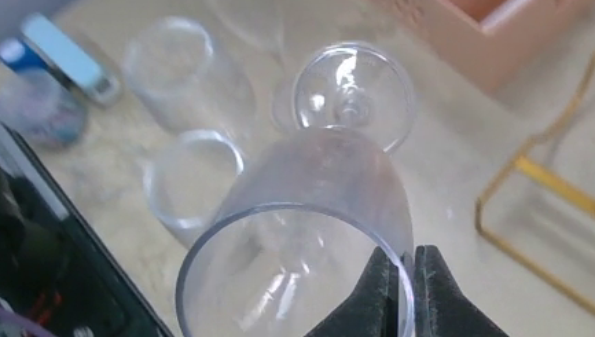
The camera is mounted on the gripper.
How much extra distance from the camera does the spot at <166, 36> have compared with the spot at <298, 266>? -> 246 mm.
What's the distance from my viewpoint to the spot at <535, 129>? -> 492 mm.
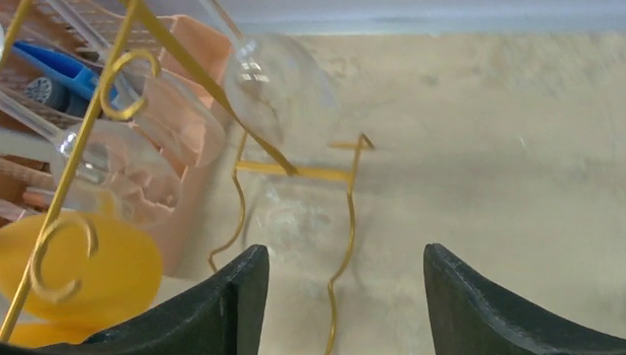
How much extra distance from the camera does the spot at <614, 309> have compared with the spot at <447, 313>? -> 262 mm.
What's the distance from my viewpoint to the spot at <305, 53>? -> 316 mm.
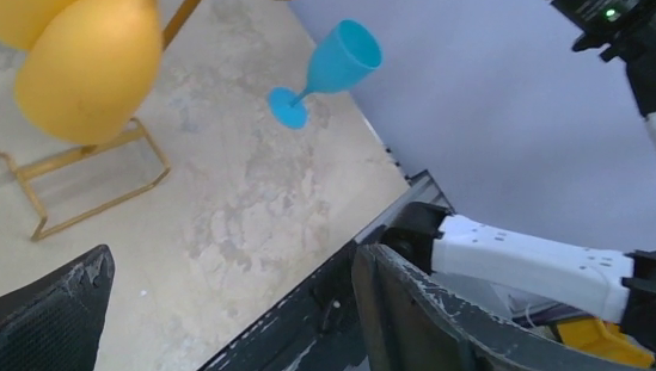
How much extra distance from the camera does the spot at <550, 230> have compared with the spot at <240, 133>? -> 166 mm.
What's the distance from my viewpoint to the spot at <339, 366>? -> 639 mm.
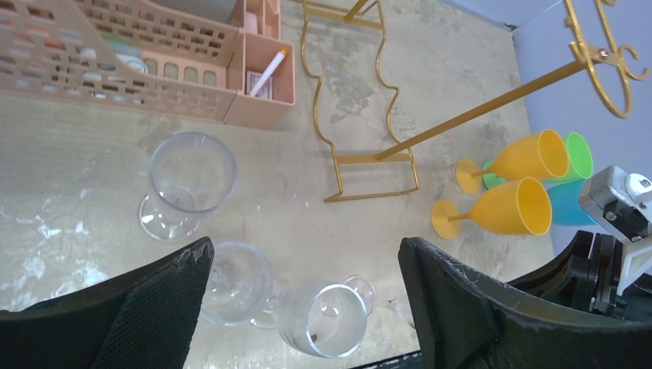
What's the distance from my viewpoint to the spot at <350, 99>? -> 553 mm.
